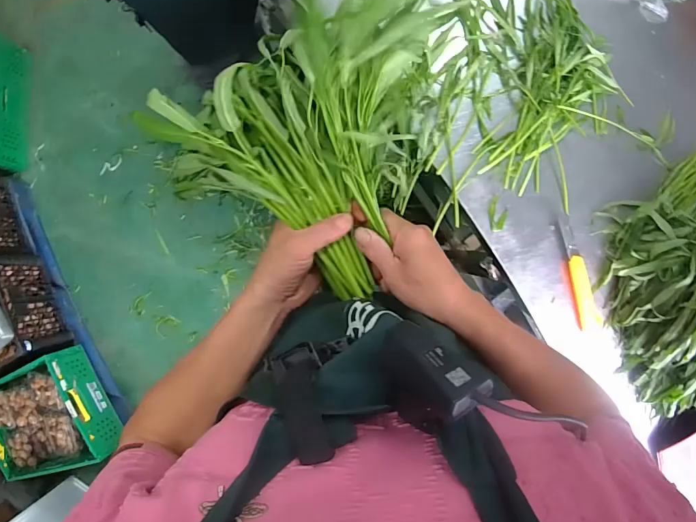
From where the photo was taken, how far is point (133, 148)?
1419 millimetres

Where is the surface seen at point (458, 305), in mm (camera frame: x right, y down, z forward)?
(107, 44, 394)

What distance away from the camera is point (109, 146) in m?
1.42

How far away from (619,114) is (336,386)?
655 millimetres

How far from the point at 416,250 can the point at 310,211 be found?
11.3cm

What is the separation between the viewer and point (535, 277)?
1.948 ft

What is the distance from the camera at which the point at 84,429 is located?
3.498ft

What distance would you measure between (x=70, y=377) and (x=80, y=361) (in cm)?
10.5

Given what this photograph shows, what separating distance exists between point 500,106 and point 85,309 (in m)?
1.58

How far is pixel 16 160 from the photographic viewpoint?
52.89 inches

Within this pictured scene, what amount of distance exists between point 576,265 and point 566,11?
0.42m

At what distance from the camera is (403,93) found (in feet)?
1.82

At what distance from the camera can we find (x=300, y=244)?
1.315 feet

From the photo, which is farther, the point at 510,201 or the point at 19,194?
the point at 19,194

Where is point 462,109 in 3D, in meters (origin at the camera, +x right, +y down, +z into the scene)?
(0.178, -0.220, 0.584)

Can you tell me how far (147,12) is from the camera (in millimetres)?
639

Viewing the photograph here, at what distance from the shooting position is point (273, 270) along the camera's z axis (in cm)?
41.1

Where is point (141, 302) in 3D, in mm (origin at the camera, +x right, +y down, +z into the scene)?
(-757, 175, 1423)

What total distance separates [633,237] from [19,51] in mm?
2334
